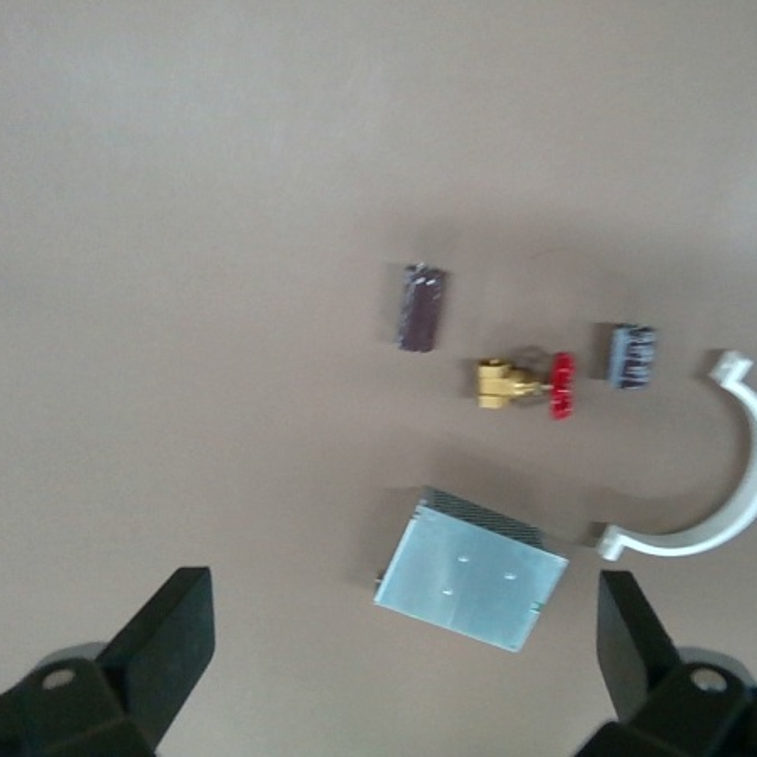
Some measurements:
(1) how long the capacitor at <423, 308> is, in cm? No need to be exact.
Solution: 7cm.
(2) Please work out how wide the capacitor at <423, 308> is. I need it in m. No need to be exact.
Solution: 0.03m.
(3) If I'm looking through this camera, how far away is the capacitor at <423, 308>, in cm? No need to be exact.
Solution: 49cm.
